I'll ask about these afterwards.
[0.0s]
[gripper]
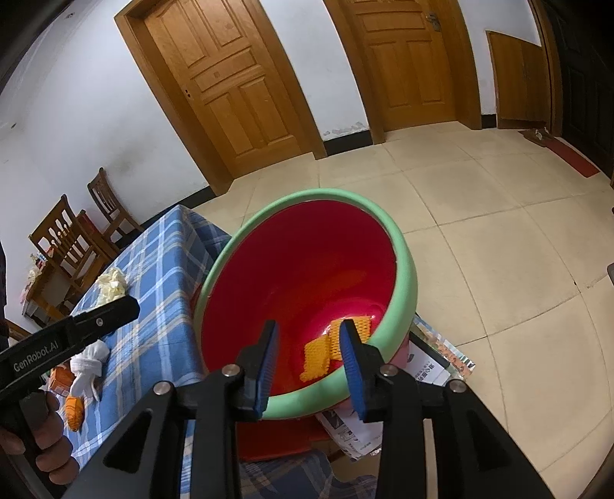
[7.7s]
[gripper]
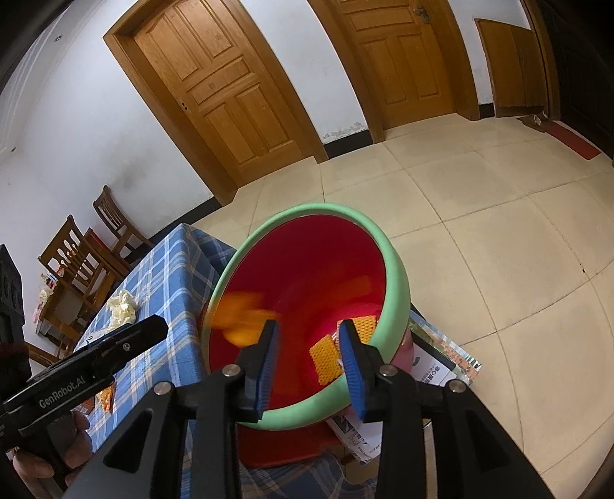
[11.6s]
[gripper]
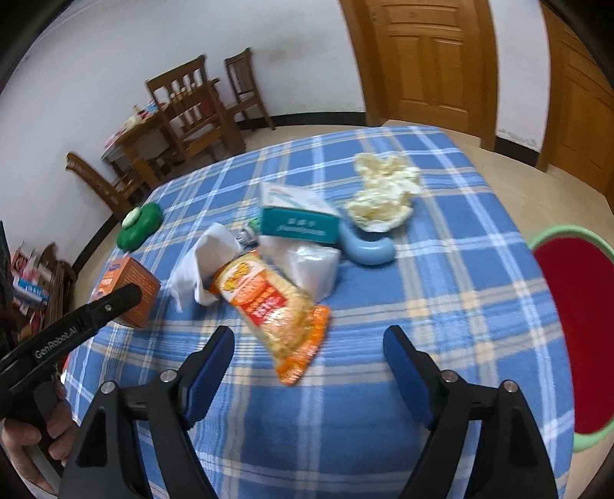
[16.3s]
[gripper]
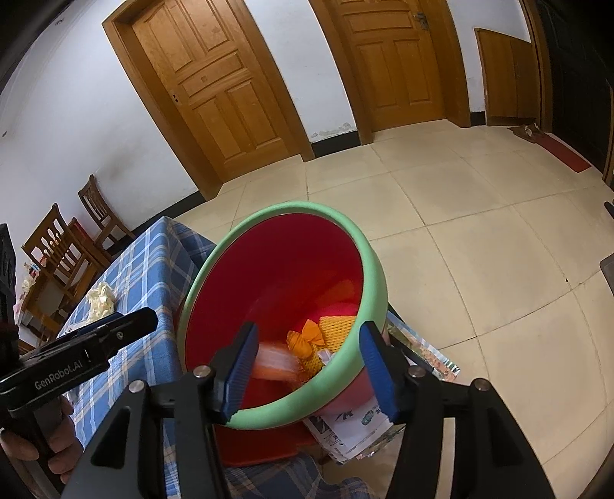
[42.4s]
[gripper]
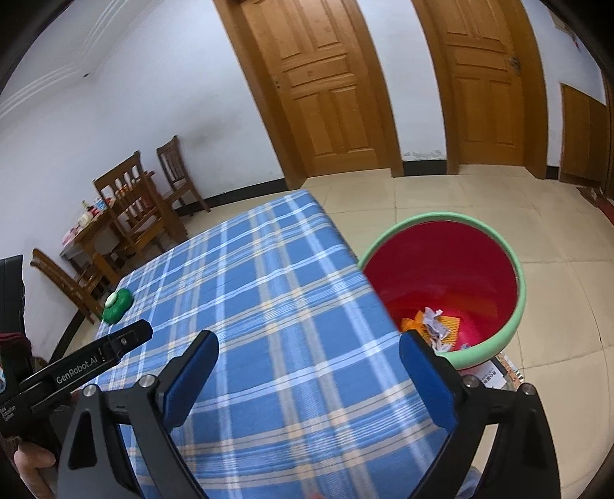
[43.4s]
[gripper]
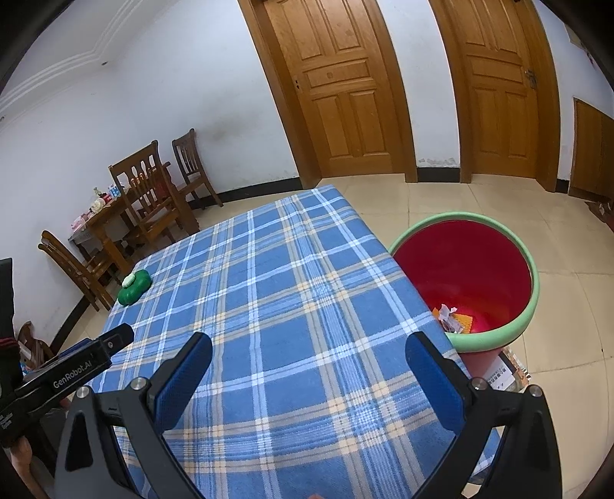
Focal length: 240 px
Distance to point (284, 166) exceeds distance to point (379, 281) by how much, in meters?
1.709 meters

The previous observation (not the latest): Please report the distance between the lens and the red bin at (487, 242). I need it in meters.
0.273 meters

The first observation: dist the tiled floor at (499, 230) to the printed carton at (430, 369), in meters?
0.781 meters

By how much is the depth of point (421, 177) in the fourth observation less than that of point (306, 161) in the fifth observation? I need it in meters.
0.902 meters

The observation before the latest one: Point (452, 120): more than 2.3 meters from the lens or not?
Nope

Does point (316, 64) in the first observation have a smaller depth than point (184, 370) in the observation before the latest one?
Nope

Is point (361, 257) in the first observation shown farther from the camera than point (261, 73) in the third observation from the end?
Nope

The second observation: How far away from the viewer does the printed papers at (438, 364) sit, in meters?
0.317 meters

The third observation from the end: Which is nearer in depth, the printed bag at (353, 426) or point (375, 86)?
The printed bag at (353, 426)

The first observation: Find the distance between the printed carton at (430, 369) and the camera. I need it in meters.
0.316 meters

